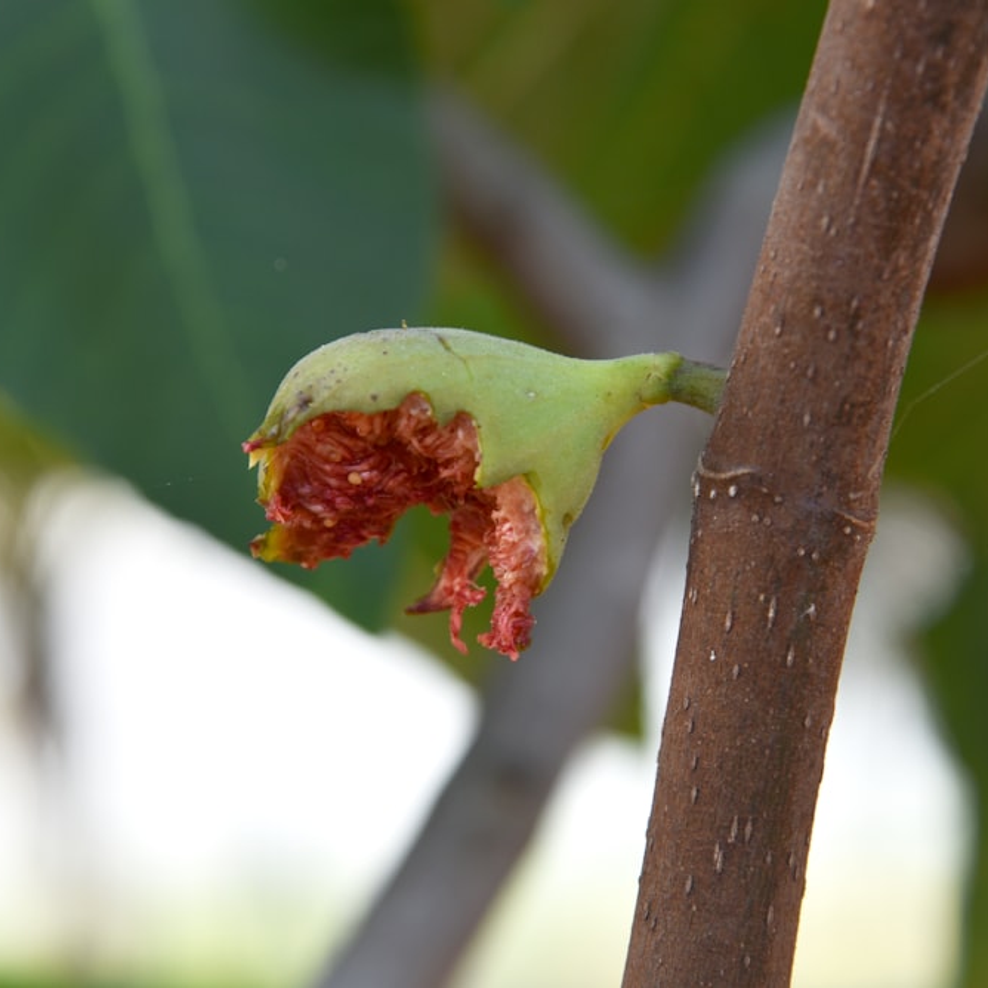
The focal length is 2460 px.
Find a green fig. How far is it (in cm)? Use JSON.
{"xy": [451, 453], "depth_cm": 29.3}
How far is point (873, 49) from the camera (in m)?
0.26
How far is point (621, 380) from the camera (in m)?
0.28
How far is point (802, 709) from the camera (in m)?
0.27
